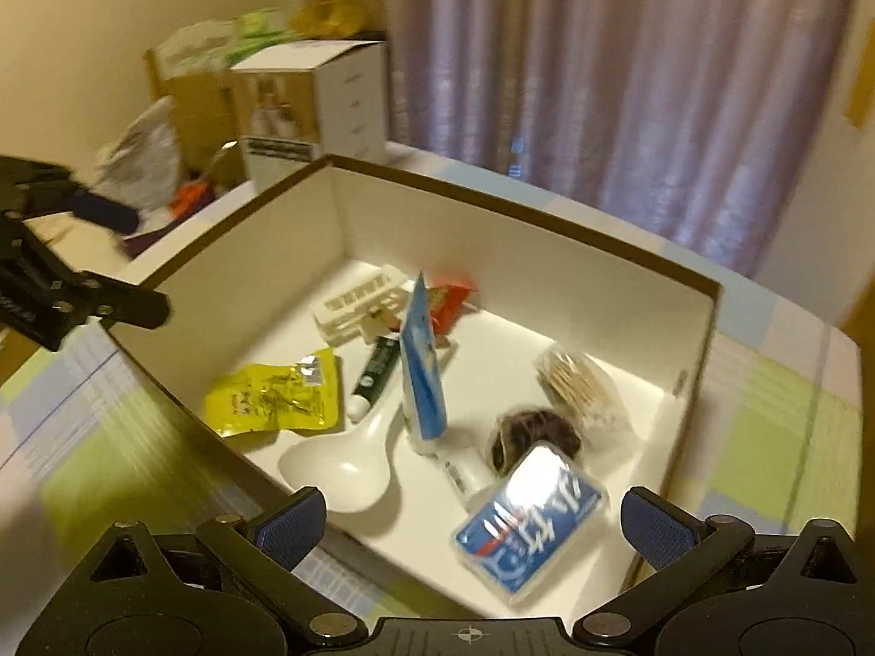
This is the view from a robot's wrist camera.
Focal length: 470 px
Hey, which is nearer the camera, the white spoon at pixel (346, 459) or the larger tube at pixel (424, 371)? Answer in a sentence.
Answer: Comparing how far the white spoon at pixel (346, 459) and the larger tube at pixel (424, 371) are from the camera, the nearer is the larger tube.
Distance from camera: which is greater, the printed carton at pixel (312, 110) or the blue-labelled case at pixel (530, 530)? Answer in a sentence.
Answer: Between the printed carton at pixel (312, 110) and the blue-labelled case at pixel (530, 530), the one lying at greater depth is the printed carton.
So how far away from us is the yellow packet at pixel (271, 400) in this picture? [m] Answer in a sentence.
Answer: The yellow packet at pixel (271, 400) is at a depth of 0.326 m.
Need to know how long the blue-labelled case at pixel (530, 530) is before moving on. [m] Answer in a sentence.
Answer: A ruler laid along the blue-labelled case at pixel (530, 530) would read about 0.082 m.
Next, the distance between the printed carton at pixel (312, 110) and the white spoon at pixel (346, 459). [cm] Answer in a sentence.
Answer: A straight line from the printed carton at pixel (312, 110) to the white spoon at pixel (346, 459) would be 35.5 cm long.
